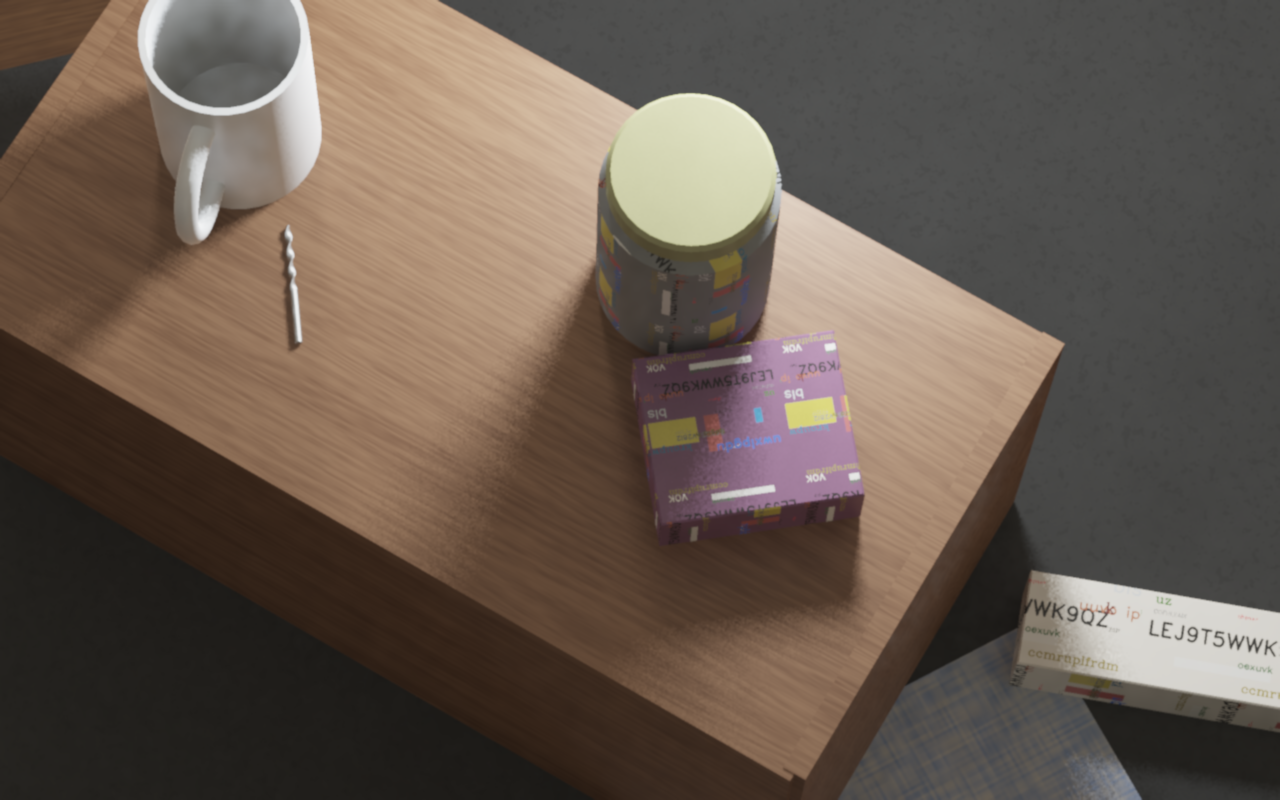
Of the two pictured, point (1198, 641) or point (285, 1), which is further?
point (1198, 641)

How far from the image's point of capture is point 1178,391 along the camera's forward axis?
208.0cm

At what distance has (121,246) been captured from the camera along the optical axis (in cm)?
186.4

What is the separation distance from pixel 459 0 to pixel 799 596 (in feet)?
1.492

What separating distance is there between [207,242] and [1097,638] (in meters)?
0.453

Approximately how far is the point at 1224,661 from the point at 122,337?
53.0 centimetres

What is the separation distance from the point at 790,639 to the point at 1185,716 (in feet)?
0.957

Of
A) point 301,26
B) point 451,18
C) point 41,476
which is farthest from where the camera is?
point 41,476

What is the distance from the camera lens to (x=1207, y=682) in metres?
1.992

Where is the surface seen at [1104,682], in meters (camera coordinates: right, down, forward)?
(0.213, 0.130, 1.997)

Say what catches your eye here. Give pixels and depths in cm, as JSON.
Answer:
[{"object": "box", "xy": [747, 438], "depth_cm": 180.9}, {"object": "jar", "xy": [686, 225], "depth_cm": 173.9}]

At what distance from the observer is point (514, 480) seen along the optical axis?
1832 mm

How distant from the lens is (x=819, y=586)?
71.62 inches

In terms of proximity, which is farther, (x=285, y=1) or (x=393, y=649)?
(x=393, y=649)

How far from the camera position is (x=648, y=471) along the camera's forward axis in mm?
1823

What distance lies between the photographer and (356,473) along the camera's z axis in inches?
72.13

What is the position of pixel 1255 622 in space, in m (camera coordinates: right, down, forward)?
(0.283, 0.102, 2.002)

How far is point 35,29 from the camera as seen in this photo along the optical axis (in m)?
3.114
